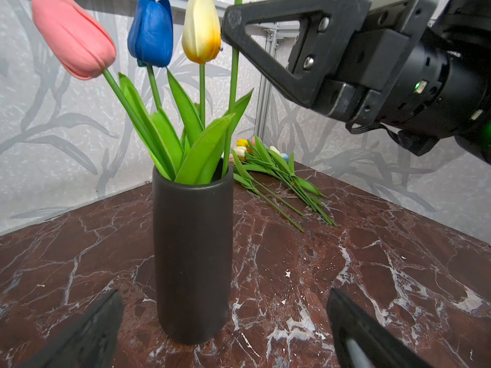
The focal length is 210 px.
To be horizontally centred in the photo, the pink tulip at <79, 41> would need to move right.
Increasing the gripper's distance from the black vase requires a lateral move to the right.
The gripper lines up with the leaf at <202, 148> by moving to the left.
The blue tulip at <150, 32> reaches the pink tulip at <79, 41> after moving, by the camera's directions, 3.6 centimetres left, 2.0 centimetres down and 2.2 centimetres back.
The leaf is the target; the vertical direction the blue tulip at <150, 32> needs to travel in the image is down.
